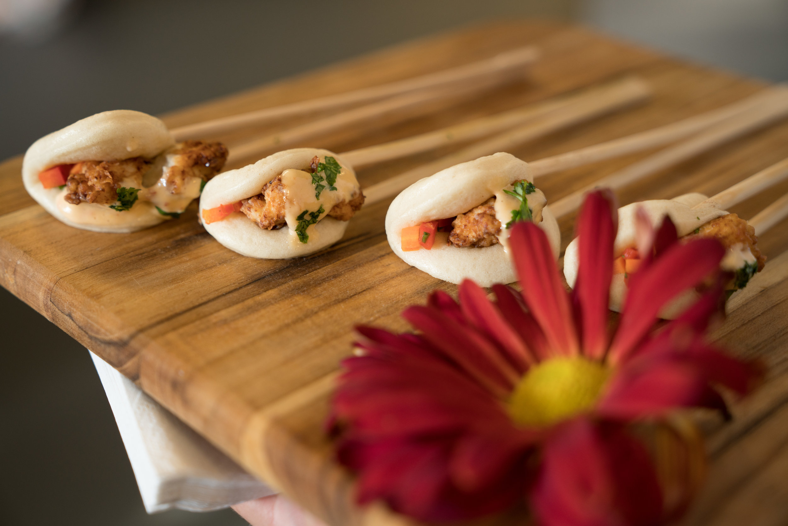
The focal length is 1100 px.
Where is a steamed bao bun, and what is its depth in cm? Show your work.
Position in the image: (452, 203)
Edge pixels: (389, 240), (547, 207)
Apparent size = √((547 - 389)² + (240 - 207)²) = 161 px
Physical size ≈ 4.8 cm
Depth = focal length × physical size / apparent size = 1100 × 4.8 / 161 = 32.8 cm
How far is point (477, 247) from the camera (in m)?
0.334
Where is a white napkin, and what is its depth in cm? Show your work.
Position in the image: (172, 453)
Edge pixels: (90, 356), (228, 505)
Apparent size = √((228 - 90)² + (505 - 356)²) = 203 px
Physical size ≈ 5.7 cm
Depth = focal length × physical size / apparent size = 1100 × 5.7 / 203 = 30.9 cm
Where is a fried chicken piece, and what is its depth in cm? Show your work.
Position in the image: (274, 207)
Edge pixels: (241, 205), (359, 207)
Apparent size = √((359 - 241)² + (207 - 205)²) = 118 px
Physical size ≈ 3.6 cm
Depth = focal length × physical size / apparent size = 1100 × 3.6 / 118 = 33.6 cm
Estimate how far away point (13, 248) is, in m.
0.351
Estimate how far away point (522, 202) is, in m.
0.325
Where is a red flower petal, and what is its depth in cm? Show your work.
Position in the image: (596, 271)
Edge pixels: (593, 357), (597, 191)
Apparent size = √((597 - 593)² + (357 - 191)²) = 166 px
Physical size ≈ 4.0 cm
Depth = focal length × physical size / apparent size = 1100 × 4.0 / 166 = 26.5 cm
